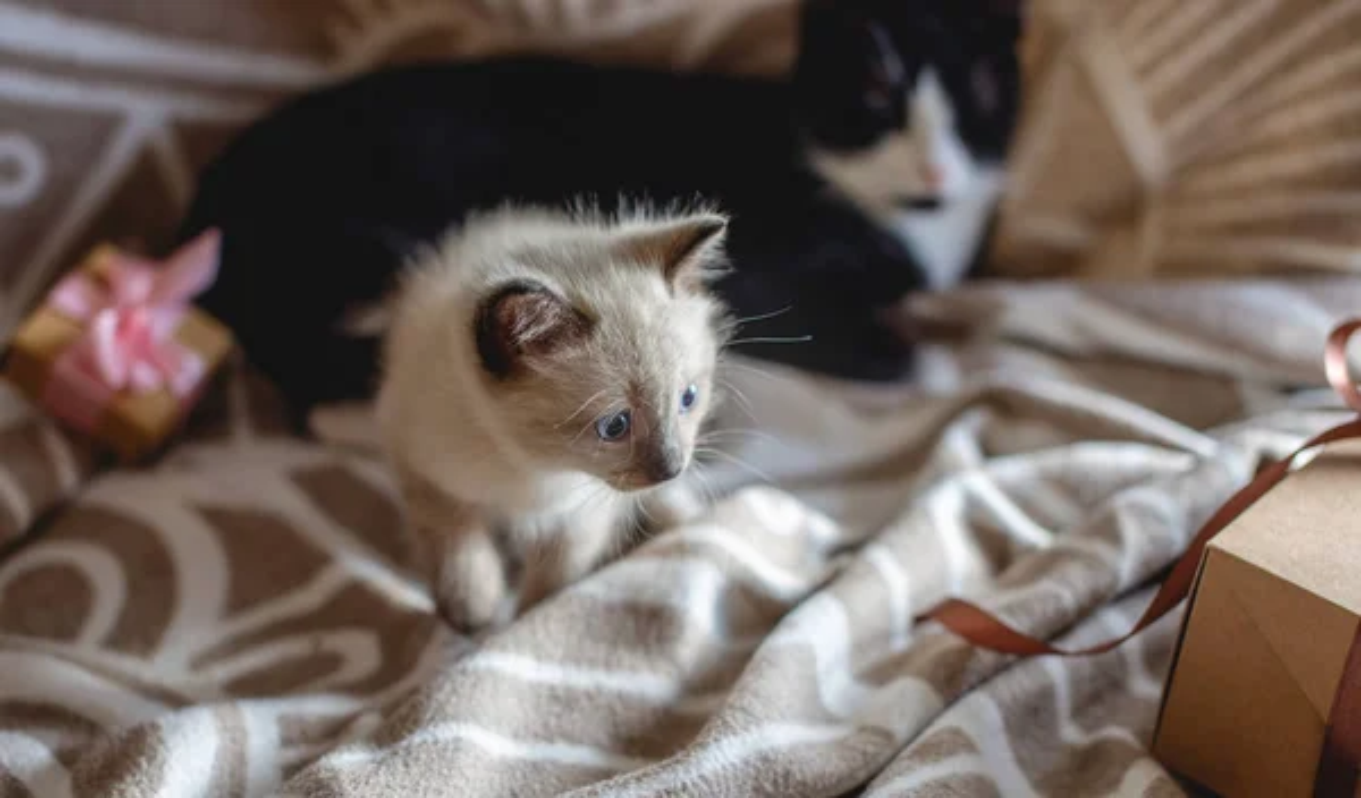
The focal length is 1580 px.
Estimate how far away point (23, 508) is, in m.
0.522
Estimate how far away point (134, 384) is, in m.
0.547
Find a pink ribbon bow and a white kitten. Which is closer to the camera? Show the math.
Pink ribbon bow: pixel (130, 329), depth ≈ 54.8 cm
White kitten: pixel (545, 393), depth ≈ 44.3 cm
Depths: 44.3 < 54.8
Closer: white kitten
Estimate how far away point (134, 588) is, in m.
0.505
